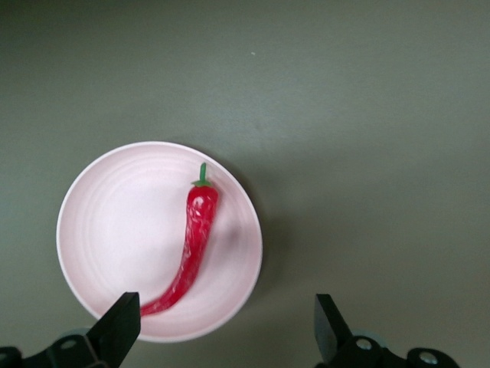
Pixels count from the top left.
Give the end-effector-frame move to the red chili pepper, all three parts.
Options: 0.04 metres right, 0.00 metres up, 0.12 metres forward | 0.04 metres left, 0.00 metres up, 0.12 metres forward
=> 0.04 metres left, 0.00 metres up, 0.12 metres forward
